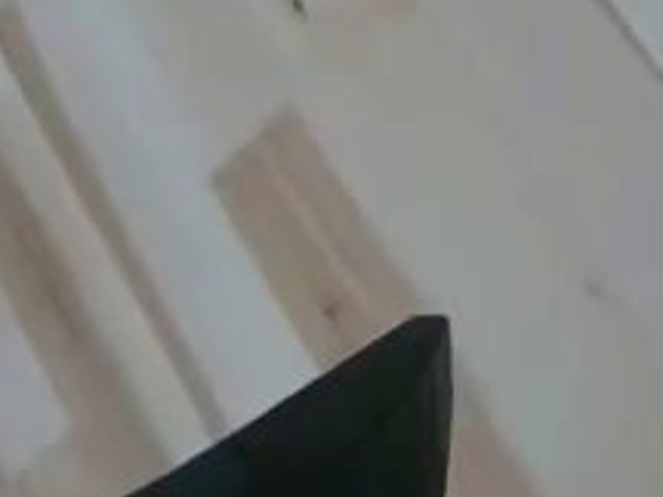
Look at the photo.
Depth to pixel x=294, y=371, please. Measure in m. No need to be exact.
0.32 m

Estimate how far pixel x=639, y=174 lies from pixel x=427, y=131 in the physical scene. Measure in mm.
65 mm

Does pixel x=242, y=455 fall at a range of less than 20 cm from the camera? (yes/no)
Yes

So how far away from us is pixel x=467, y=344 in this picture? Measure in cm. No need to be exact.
29 cm

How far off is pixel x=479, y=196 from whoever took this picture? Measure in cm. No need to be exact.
28 cm

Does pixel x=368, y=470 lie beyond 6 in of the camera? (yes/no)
No

